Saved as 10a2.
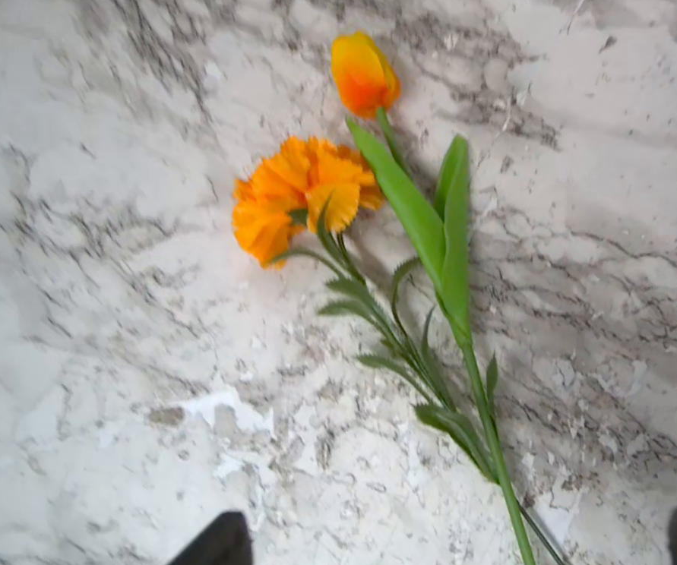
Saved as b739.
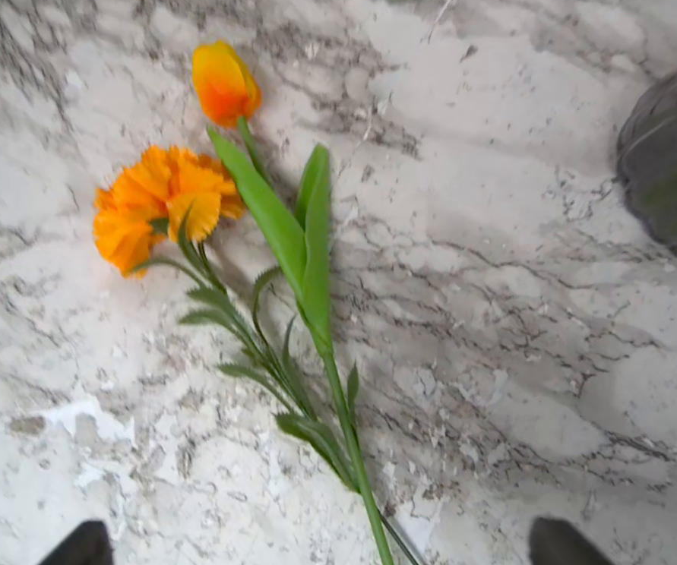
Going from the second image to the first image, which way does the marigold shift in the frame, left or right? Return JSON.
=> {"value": "right"}
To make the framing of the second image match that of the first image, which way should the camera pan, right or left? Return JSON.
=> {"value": "left"}
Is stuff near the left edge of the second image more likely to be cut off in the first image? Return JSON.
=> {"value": "no"}
